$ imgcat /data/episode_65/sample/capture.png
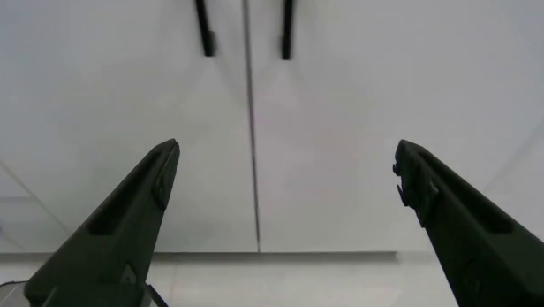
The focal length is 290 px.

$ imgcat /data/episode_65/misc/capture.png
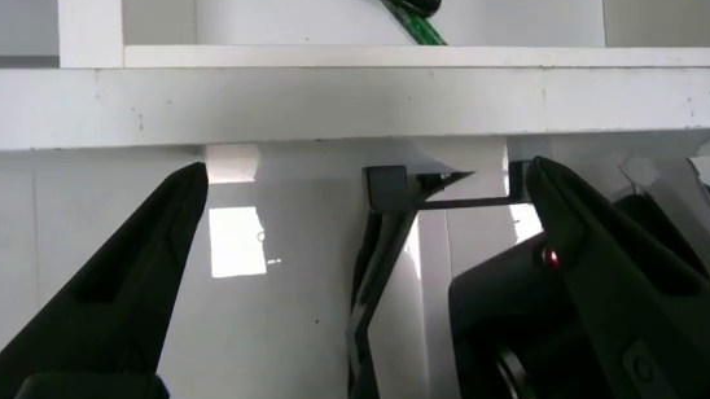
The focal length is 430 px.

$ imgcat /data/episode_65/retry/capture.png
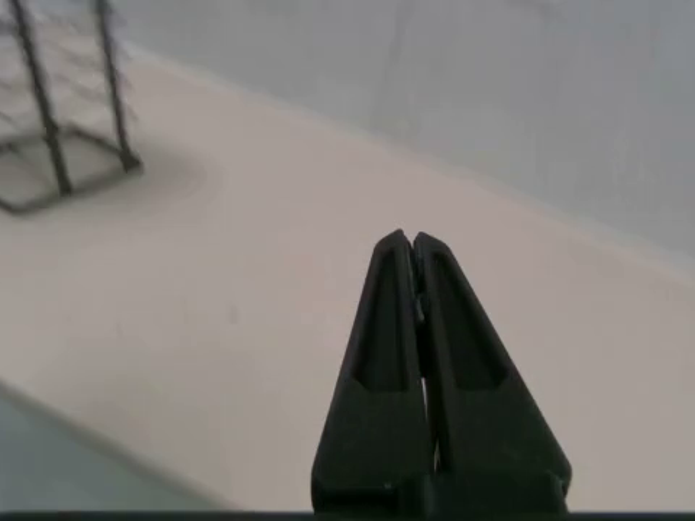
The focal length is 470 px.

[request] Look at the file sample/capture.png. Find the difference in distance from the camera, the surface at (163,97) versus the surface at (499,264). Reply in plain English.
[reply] Roughly 28.4 cm.
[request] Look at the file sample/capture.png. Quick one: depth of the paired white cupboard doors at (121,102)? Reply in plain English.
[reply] The camera is 35.6 cm from the paired white cupboard doors at (121,102).
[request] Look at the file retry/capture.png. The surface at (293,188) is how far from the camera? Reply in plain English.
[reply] 45.7 cm.
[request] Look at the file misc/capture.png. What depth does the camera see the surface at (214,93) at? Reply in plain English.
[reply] The depth is 10.2 cm.
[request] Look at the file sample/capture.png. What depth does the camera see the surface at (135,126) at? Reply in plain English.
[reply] It's 38.4 cm away.
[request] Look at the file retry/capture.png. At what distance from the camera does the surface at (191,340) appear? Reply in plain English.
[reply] About 30.9 cm from the camera.
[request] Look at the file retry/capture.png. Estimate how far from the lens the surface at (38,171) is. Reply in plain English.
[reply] About 40.6 cm from the camera.
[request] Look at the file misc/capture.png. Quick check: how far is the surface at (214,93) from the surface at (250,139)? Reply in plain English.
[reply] I get 1.4 cm.
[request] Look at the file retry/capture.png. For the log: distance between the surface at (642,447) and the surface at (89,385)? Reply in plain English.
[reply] Roughly 37.1 cm in a straight line.
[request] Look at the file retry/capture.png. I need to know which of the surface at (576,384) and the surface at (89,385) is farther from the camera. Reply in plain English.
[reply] The surface at (576,384) lies farther out.
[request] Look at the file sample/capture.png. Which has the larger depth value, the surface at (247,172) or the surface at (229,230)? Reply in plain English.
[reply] The surface at (229,230), by depth.
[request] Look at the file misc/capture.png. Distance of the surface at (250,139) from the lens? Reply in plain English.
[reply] Looks like 10.4 cm.
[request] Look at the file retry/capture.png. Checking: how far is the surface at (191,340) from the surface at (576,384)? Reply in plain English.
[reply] roughly 28.4 cm
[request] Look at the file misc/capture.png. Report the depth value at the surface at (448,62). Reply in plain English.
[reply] It's about 11.2 cm away.
